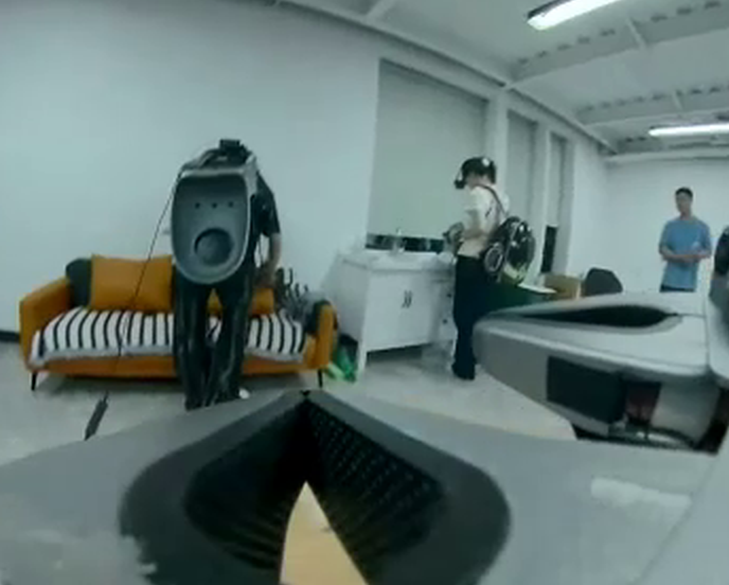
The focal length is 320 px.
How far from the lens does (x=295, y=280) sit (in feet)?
7.868

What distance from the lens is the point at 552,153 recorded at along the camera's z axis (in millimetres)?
3910

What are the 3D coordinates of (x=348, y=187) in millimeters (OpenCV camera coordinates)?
(-109, -829, 2453)

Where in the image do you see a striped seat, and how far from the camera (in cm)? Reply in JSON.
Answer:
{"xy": [107, 323], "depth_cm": 135.4}

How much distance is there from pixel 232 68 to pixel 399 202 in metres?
1.780

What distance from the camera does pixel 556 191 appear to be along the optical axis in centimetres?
409.5

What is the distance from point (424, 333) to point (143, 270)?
203.3 centimetres

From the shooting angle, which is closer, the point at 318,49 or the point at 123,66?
the point at 123,66

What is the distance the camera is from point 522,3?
1851 millimetres

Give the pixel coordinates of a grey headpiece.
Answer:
[217, 219]

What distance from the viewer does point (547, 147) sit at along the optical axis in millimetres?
3647

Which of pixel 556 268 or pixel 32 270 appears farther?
pixel 556 268

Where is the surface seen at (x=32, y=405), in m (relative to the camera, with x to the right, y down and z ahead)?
(-1.553, 0.658, 1.050)

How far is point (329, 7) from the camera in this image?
6.062 feet

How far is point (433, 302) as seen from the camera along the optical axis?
2453mm

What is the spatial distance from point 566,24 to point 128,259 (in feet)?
12.795

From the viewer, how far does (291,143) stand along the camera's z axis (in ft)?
6.986

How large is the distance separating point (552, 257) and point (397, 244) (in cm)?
286.4

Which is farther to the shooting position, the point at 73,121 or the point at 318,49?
the point at 318,49
